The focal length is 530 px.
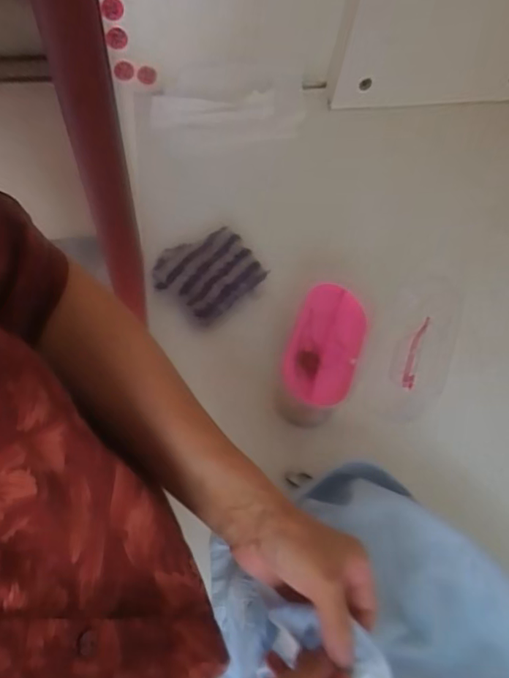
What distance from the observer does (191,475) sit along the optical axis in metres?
0.33

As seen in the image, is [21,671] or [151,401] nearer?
[21,671]

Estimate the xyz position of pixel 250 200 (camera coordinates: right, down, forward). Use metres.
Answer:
(-0.008, -0.162, 0.752)

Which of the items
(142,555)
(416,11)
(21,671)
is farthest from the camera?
(416,11)

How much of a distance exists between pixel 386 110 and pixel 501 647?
634 mm

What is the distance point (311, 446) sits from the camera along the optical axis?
549 mm

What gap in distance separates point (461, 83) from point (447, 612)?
635 mm

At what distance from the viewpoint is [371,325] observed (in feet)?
1.85

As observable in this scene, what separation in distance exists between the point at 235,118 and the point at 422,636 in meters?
0.62

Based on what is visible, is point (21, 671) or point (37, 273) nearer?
point (21, 671)

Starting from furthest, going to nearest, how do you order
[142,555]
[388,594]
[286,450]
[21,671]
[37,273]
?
[286,450] > [388,594] > [37,273] > [142,555] > [21,671]

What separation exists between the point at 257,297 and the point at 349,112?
28.6 cm

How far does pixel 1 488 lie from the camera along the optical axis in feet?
0.62

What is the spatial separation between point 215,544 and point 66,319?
0.28 m

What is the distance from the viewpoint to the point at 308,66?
30.37 inches

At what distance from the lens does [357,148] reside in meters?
0.76

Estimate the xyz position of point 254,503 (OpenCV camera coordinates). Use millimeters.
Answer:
(0, 111, 334)

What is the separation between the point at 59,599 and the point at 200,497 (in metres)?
0.13

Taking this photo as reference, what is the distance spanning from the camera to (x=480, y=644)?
0.43 metres

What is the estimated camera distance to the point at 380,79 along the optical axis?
29.65 inches

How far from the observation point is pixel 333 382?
20.33 inches

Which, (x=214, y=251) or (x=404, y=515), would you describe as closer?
(x=404, y=515)

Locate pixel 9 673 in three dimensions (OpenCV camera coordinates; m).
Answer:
(-0.093, 0.127, 0.173)
